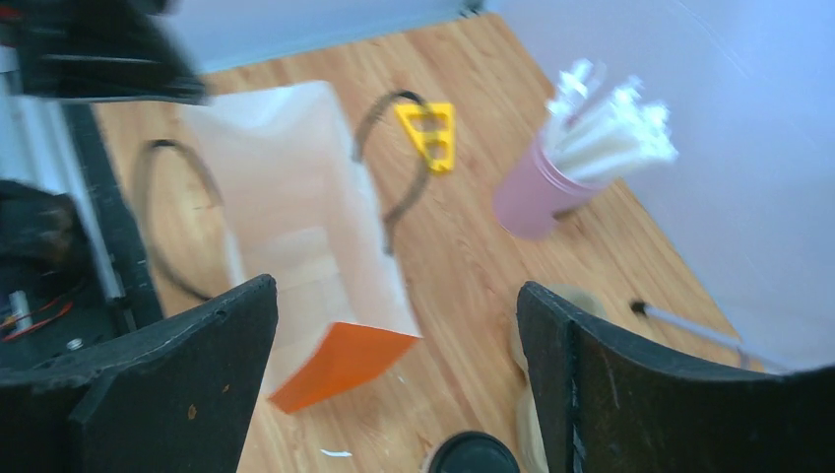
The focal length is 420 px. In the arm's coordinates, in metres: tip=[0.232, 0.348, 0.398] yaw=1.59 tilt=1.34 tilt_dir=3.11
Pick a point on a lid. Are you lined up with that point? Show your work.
Lid: at (474, 452)
Where the gripper would land if it went straight down: (338, 395)
Offset right in the image ≈ 0.120 m
Offset up in the image ≈ -0.057 m
Image right, in the arm's axes = (cos(yaw), sin(yaw)) = (cos(1.59), sin(1.59)) = (-0.019, 1.000)
Image up, in the arm's axes = (-sin(yaw), cos(yaw)) = (-1.000, -0.019)
Move = offset right * image right + offset up * image up = 0.120 * (-0.019, 1.000) + (-0.057) * (-1.000, -0.019) = (0.055, 0.121) m
Goal = tip + move = (0.232, 0.348) + (0.055, 0.121) = (0.287, 0.469) m
Length of the move = sqrt(0.055^2 + 0.121^2) = 0.133 m
Lined up (within 0.02 m)? 0.133 >= 0.02, so no
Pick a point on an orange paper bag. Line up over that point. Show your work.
Orange paper bag: at (305, 236)
Where the gripper would land if it went straight down: (338, 395)
Offset right in the image ≈ -0.058 m
Offset up in the image ≈ 0.194 m
Image right, in the arm's axes = (cos(yaw), sin(yaw)) = (cos(1.59), sin(1.59)) = (-0.019, 1.000)
Image up, in the arm's axes = (-sin(yaw), cos(yaw)) = (-1.000, -0.019)
Move = offset right * image right + offset up * image up = -0.058 * (-0.019, 1.000) + 0.194 * (-1.000, -0.019) = (-0.193, -0.062) m
Goal = tip + move = (0.232, 0.348) + (-0.193, -0.062) = (0.039, 0.286) m
Length of the move = sqrt((-0.193)^2 + (-0.062)^2) = 0.203 m
Lined up before moving (within 0.02 m)? 0.203 >= 0.02, so no
